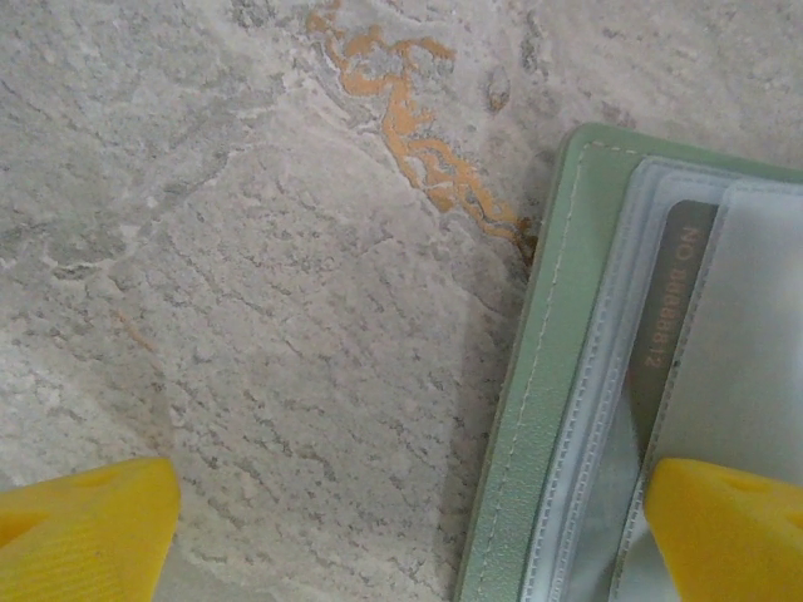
Query: Which is it in the photo: is the card holder near (732, 404) up or down from the dark VIP card near (690, 220)?
Result: down
Query: Say right or left: which way should the card holder near (732, 404) move to be centred horizontally in this photo?
Result: left
Query: Which lateral direction should the dark VIP card near (690, 220) be displaced in so that it is horizontally centred in the frame, the camera remaining stationary?
Result: left
